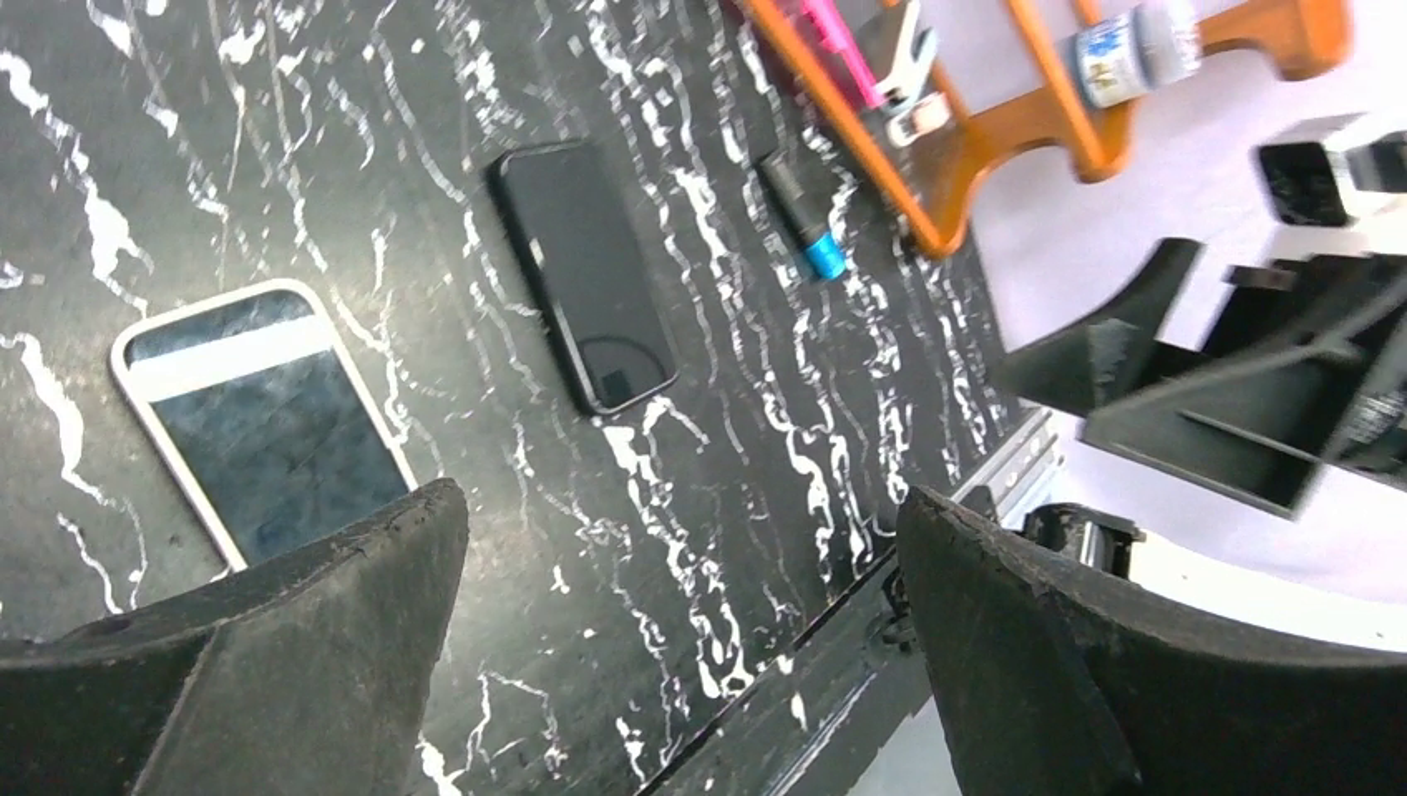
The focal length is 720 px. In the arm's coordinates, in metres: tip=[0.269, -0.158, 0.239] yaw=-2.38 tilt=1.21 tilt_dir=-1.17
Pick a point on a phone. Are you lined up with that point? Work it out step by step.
Phone: at (241, 385)
Going straight down, the gripper lands at: (332, 514)
Error right in the picture ≈ -0.039 m
Error up in the picture ≈ 0.050 m
Picture right, in the arm's axes = (cos(yaw), sin(yaw)) = (cos(-2.38), sin(-2.38)) = (-0.724, -0.690)
Picture up, in the arm's axes = (-sin(yaw), cos(yaw)) = (0.690, -0.724)
Move = error right × picture right + error up × picture up = -0.039 × (-0.724, -0.690) + 0.050 × (0.690, -0.724) = (0.063, -0.009) m
New position = tip + move = (0.269, -0.158) + (0.063, -0.009) = (0.332, -0.167) m
Distance to move = √(0.063² + (-0.009)²) = 0.064 m
Lined up (within 0.02 m)? 0.064 ≥ 0.02, so no
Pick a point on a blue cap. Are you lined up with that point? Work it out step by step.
Blue cap: at (823, 252)
Going straight down, the gripper lands at: (332, 514)
Error right in the picture ≈ 0.327 m
Error up in the picture ≈ 0.207 m
Picture right, in the arm's axes = (cos(yaw), sin(yaw)) = (cos(-2.38), sin(-2.38)) = (-0.724, -0.690)
Picture up, in the arm's axes = (-sin(yaw), cos(yaw)) = (0.690, -0.724)
Move = error right × picture right + error up × picture up = 0.327 × (-0.724, -0.690) + 0.207 × (0.690, -0.724) = (-0.094, -0.375) m
New position = tip + move = (0.269, -0.158) + (-0.094, -0.375) = (0.175, -0.533) m
Distance to move = √((-0.094)² + (-0.375)²) = 0.387 m
Lined up (within 0.02 m)? 0.387 ≥ 0.02, so no
